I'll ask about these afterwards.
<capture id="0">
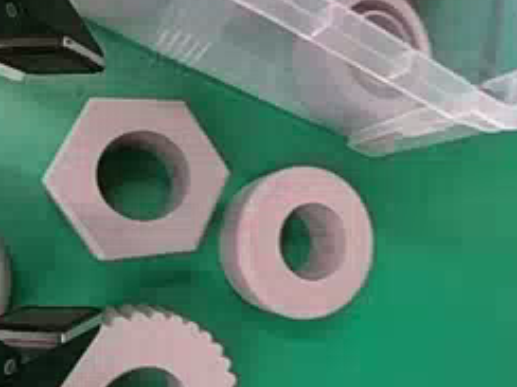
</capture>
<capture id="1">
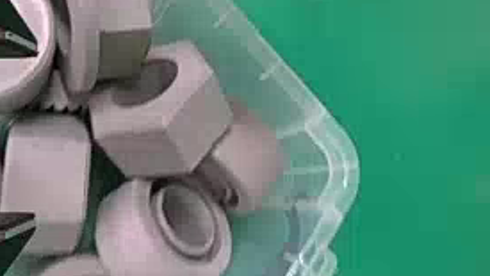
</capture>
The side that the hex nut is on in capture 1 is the left.
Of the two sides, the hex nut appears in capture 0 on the left.
